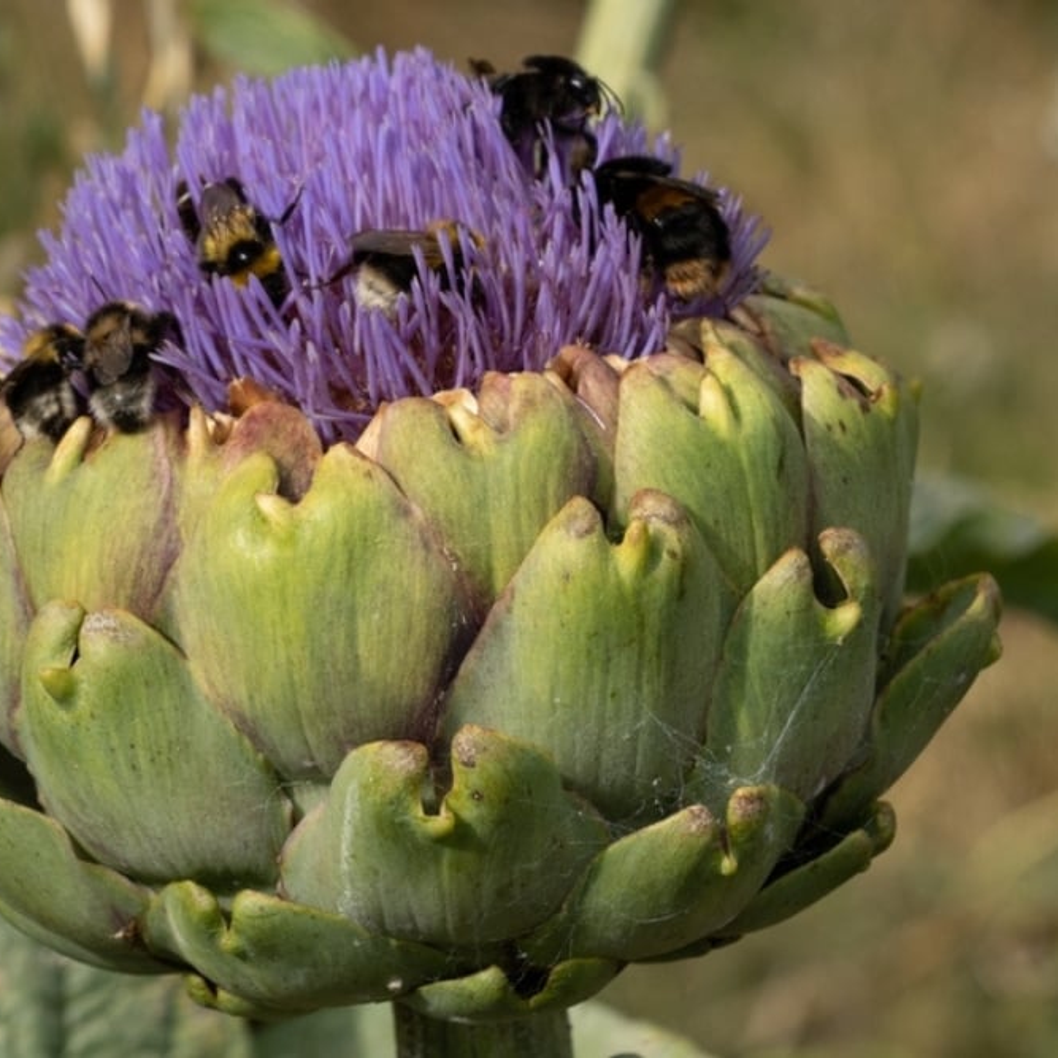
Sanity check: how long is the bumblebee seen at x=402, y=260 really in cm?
1.5
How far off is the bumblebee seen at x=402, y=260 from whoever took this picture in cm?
29.4
